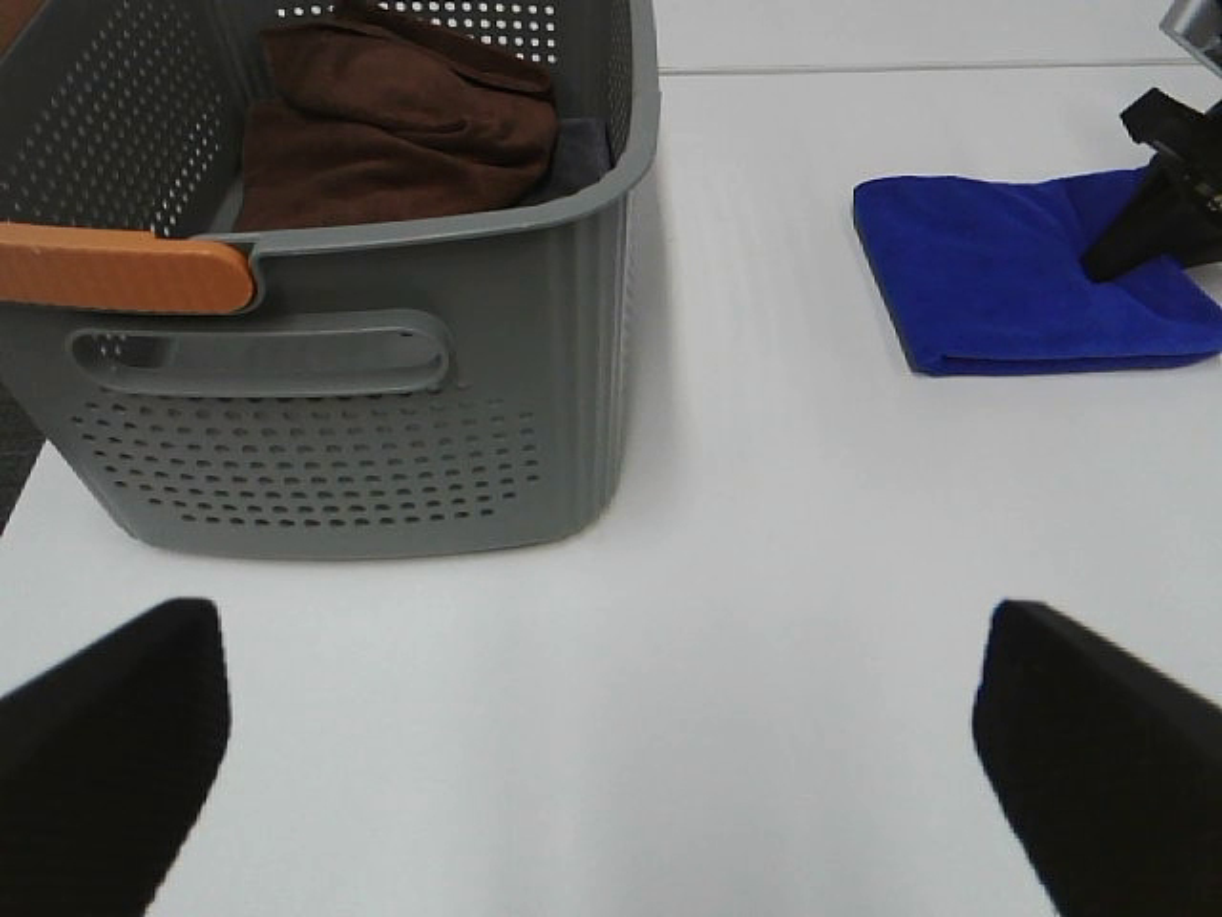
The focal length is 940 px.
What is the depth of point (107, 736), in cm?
9.4
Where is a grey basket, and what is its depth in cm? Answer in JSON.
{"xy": [384, 440], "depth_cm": 32.0}
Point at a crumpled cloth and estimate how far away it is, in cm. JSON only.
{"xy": [392, 125], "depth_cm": 49.3}
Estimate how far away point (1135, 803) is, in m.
0.091
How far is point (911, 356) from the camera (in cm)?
45.0
